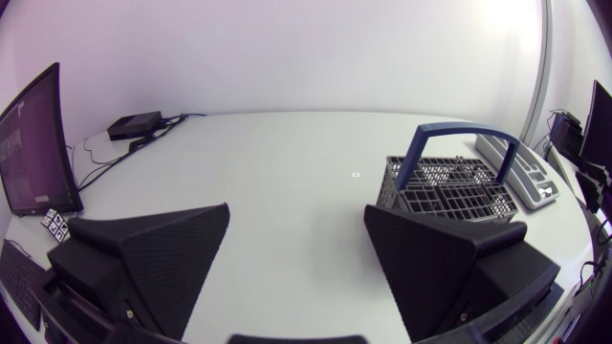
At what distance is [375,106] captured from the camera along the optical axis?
799mm

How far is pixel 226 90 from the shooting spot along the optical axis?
753 mm

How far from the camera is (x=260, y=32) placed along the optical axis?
64.1cm

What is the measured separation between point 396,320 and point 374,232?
23.9 centimetres

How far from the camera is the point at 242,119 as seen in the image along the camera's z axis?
2.449 ft

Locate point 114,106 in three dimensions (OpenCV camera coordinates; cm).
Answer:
(-87.0, -23.5, 74.1)

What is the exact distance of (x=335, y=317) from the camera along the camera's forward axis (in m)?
0.23

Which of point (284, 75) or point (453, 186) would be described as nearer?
point (453, 186)

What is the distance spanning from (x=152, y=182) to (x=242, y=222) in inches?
11.07

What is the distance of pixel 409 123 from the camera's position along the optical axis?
0.71m

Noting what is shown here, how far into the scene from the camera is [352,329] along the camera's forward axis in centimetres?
20.8

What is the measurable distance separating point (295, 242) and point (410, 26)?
0.80 m

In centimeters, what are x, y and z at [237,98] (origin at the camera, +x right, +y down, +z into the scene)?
(-22.3, -21.4, 77.3)

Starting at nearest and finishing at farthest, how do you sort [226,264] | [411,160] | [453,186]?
[411,160] < [453,186] < [226,264]

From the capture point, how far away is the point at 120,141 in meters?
0.65

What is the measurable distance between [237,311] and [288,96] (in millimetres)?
696

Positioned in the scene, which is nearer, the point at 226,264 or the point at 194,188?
the point at 226,264

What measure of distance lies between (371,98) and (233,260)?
0.72 meters

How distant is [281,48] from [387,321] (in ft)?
2.54

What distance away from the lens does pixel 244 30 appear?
0.63m

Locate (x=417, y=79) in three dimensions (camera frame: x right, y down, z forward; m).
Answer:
(0.480, -0.304, 0.731)

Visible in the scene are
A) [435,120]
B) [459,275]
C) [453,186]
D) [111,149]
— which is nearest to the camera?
[459,275]

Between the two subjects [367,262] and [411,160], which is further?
[367,262]
